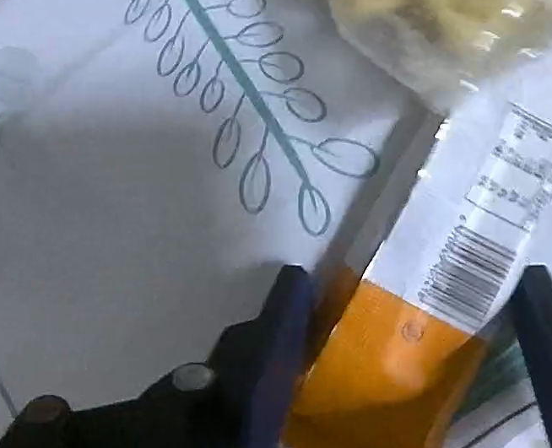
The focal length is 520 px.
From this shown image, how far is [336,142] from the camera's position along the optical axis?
0.431 ft

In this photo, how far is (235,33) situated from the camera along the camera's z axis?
0.143 m

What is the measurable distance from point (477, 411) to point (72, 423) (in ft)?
0.298

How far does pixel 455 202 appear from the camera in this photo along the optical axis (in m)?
0.103

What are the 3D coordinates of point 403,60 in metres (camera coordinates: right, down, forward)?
(0.026, -0.034, 0.102)

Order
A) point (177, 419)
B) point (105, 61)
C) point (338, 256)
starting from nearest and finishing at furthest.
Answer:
point (177, 419) < point (338, 256) < point (105, 61)

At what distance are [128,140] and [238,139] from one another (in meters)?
0.035

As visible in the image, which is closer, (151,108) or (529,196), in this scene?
(529,196)

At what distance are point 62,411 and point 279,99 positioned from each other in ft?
0.310

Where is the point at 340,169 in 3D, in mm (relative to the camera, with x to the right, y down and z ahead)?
(16, -14, 130)

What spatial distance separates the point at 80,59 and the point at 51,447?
123 millimetres

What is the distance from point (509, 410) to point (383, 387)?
37 millimetres

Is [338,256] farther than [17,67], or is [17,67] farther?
[17,67]

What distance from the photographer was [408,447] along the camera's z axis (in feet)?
0.336

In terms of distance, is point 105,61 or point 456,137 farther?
point 105,61

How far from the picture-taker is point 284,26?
0.455 feet

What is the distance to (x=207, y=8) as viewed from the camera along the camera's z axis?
0.146m

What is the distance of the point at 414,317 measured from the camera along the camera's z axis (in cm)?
10.3

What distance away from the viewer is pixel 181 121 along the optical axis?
0.144 metres

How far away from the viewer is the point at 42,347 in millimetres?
149

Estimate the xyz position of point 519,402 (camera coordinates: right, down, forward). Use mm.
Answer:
(57, 46, 113)

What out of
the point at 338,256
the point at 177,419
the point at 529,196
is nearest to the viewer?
the point at 177,419

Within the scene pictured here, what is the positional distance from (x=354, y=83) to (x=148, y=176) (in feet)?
0.207
